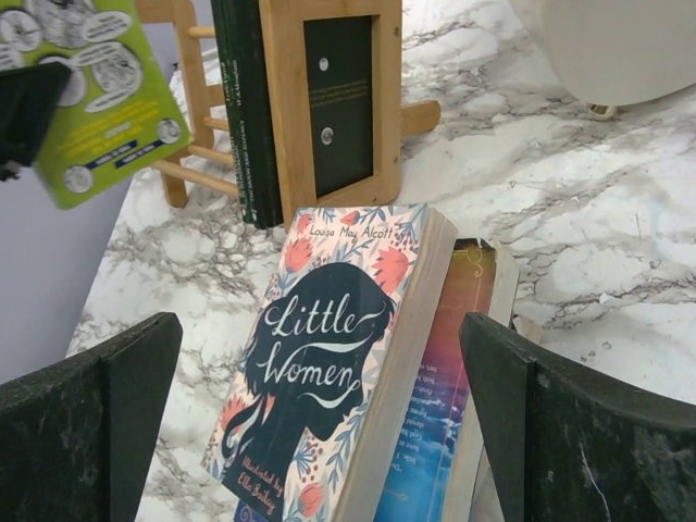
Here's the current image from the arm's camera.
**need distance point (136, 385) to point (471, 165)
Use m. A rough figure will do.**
0.42 metres or so.

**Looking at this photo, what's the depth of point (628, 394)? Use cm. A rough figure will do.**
Around 8 centimetres.

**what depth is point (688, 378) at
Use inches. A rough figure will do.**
I'd estimate 13 inches.

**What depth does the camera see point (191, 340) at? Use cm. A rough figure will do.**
It's about 59 centimetres away.

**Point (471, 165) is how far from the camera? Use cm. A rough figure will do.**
About 47 centimetres.

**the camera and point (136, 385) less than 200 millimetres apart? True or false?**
true

